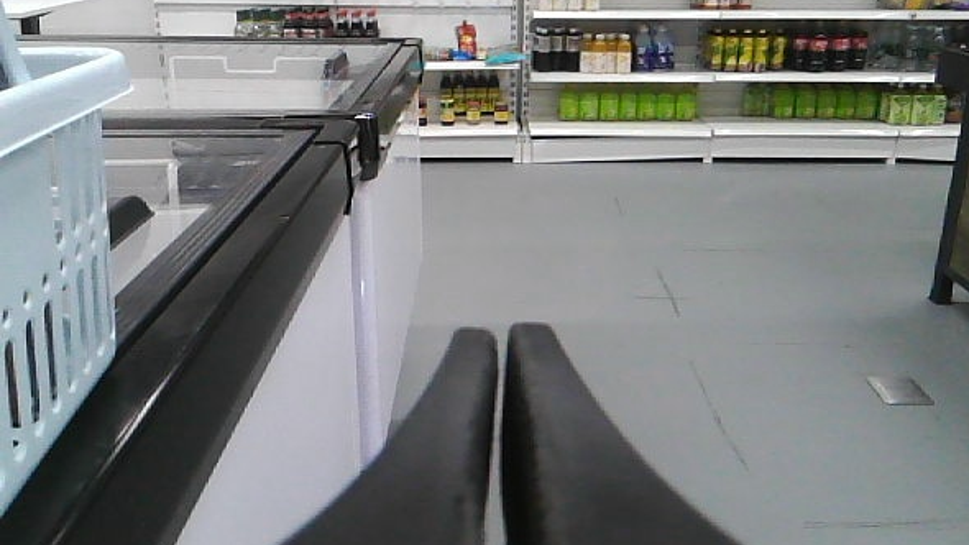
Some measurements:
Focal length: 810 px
Q: From the wrist camera view, is the pale blue basket located at [58, 265] on the gripper's left side? Answer in JSON.
A: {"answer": true}
Q: Find the distance between the pale blue basket located at [58, 265] and the camera. In cm, please. Answer in JSON.
A: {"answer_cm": 32.6}
